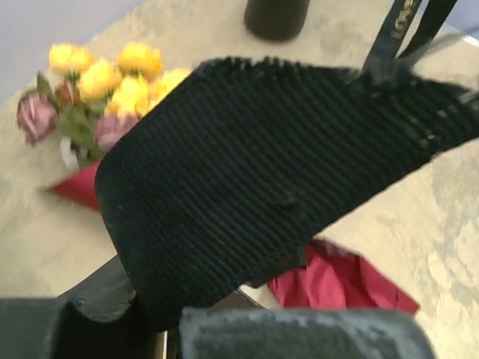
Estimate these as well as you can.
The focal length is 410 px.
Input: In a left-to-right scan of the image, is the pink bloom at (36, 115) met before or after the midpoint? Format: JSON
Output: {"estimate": "before"}
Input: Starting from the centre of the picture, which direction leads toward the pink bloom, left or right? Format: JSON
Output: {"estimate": "left"}
